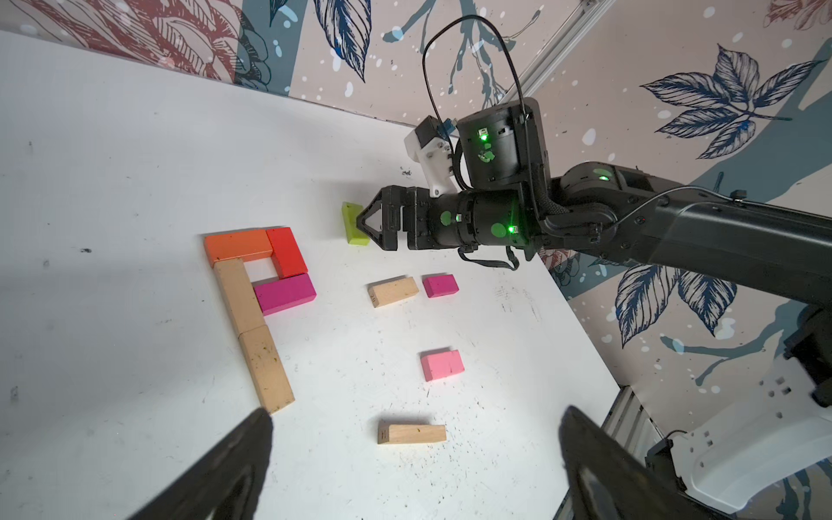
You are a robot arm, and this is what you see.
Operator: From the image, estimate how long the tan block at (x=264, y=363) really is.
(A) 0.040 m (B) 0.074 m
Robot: (B) 0.074 m
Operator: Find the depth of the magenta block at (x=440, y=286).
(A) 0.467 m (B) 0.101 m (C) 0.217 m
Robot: (A) 0.467 m
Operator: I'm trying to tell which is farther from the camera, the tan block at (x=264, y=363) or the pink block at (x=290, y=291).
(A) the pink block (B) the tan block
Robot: (A) the pink block
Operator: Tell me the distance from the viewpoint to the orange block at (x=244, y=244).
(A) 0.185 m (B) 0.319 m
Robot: (B) 0.319 m
